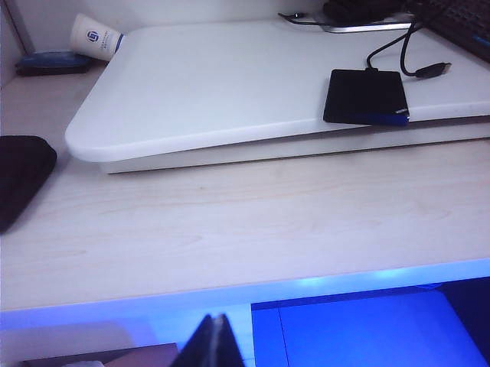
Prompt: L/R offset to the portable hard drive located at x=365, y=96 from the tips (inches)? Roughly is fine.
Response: Right: 5 in.

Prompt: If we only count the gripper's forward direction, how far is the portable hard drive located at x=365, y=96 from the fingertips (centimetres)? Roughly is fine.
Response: Approximately 29 cm.

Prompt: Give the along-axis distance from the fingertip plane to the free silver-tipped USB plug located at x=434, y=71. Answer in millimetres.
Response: Approximately 371 mm.

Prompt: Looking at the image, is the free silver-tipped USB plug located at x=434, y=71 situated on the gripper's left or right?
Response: Right.

